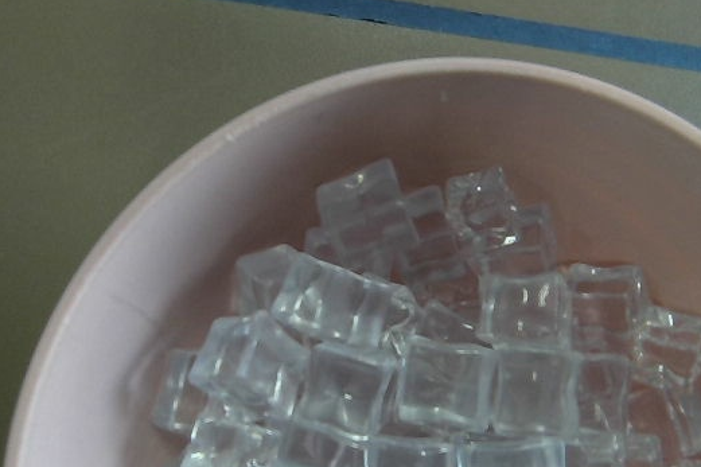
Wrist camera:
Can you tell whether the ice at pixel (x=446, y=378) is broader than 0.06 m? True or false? false
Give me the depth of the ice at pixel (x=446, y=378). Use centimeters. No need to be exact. about 17 cm
